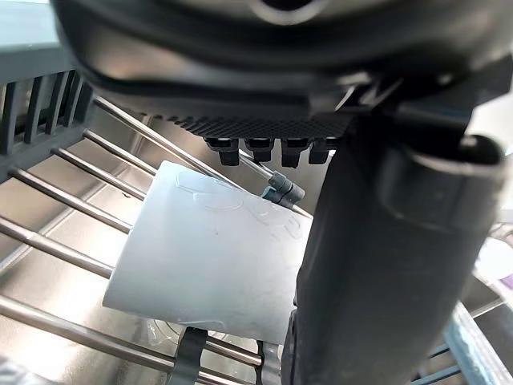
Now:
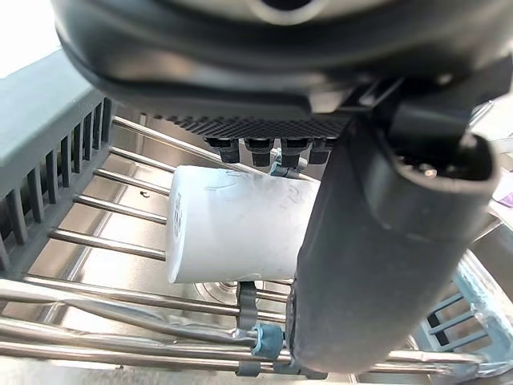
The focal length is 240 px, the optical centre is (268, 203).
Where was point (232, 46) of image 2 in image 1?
on the gripper
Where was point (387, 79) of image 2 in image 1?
on the gripper
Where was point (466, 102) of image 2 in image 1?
on the gripper
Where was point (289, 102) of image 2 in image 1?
on the gripper
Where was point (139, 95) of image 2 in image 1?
on the gripper
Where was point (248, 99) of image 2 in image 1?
on the gripper
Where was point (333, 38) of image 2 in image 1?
on the gripper
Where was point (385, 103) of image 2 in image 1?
on the gripper
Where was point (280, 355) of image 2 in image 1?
out of view
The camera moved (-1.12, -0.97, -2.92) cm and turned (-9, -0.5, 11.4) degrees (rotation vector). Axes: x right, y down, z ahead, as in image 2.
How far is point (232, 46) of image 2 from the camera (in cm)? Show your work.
Match in image 1: it moves with the camera, so can't triangulate
Depth by eye ≈ 4.2 cm
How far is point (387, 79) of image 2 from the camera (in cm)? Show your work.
Match in image 1: it moves with the camera, so can't triangulate
Depth by eye ≈ 4.6 cm
